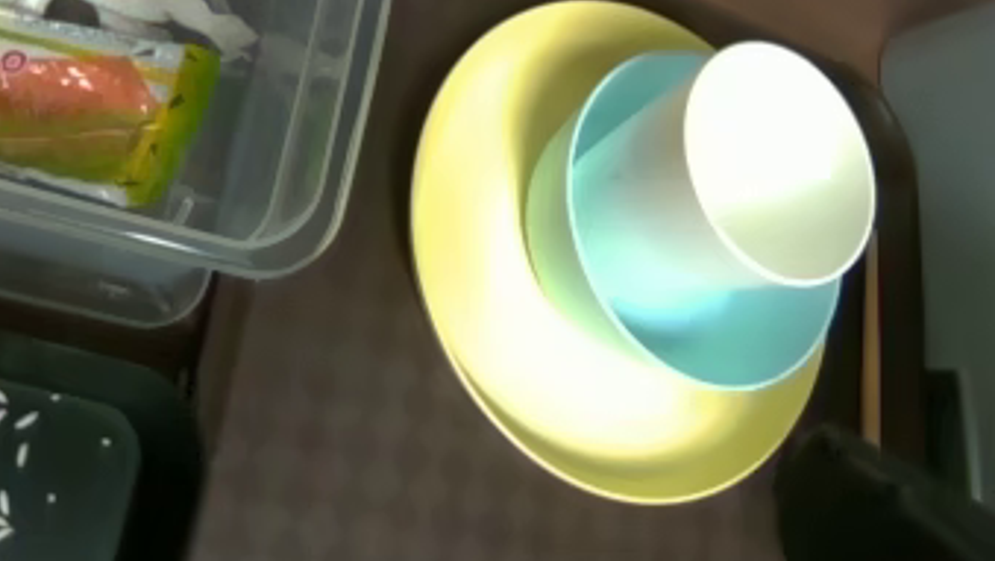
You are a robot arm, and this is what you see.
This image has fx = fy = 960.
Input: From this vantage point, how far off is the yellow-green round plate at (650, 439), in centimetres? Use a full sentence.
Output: From the viewpoint of this photo, the yellow-green round plate at (650, 439) is 34.4 centimetres away.
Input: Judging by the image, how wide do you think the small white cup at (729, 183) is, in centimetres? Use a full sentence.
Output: The real-world width of the small white cup at (729, 183) is close to 9.2 centimetres.
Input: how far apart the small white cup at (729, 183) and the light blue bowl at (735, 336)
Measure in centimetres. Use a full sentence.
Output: The segment joining the small white cup at (729, 183) and the light blue bowl at (735, 336) has a length of 6.9 centimetres.
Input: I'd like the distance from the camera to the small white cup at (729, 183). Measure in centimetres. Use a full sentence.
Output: In camera coordinates, the small white cup at (729, 183) has a depth of 29.2 centimetres.
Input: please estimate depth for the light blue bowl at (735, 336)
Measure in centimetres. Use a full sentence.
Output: Measured from the camera, the light blue bowl at (735, 336) is 33.0 centimetres away.
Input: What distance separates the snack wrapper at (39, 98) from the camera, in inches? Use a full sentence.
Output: Looking through the camera, the snack wrapper at (39, 98) is about 10.8 inches away.
